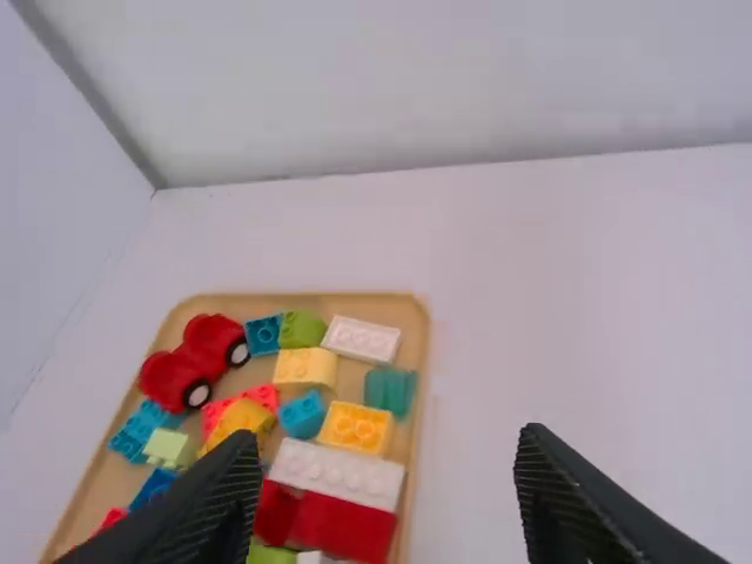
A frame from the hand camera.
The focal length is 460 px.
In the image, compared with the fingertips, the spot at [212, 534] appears lower.
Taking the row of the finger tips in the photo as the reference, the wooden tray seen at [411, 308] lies above it.
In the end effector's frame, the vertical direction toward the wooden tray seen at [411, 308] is down.
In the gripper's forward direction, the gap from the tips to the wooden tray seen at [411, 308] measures 0.292 meters.
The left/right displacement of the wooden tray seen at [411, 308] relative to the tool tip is 0.023 meters right.
